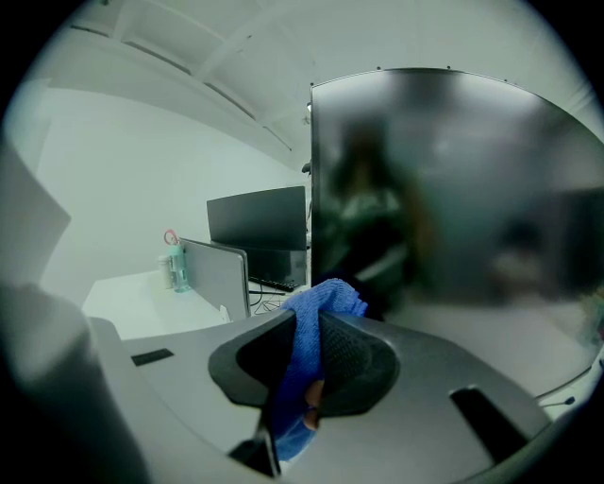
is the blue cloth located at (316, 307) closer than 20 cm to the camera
Yep
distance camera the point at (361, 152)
Approx. 8.7 cm
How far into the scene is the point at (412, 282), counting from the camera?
Approx. 8.1 cm
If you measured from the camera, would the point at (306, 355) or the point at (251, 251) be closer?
The point at (306, 355)
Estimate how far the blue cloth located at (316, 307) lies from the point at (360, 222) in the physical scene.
Approx. 7.0 cm
